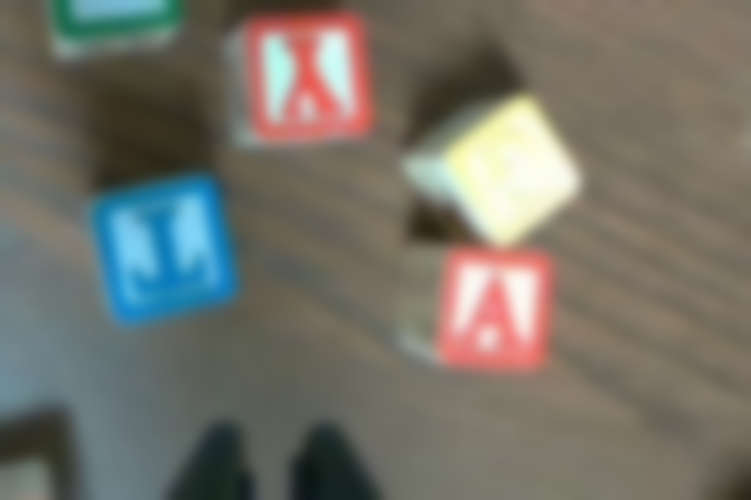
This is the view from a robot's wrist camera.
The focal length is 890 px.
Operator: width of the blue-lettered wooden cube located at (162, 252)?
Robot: ~30 millimeters
